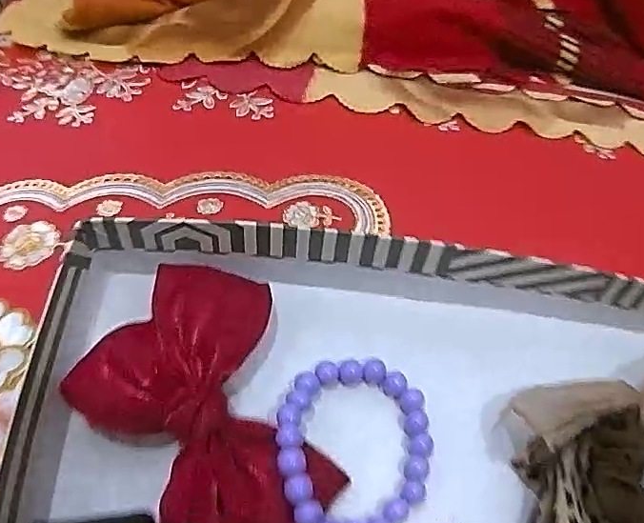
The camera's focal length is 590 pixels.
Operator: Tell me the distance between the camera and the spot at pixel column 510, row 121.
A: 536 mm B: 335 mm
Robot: B
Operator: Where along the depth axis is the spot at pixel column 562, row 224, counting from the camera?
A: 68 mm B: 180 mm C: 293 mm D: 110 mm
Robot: C
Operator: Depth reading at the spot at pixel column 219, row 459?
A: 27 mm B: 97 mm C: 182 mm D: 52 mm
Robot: C
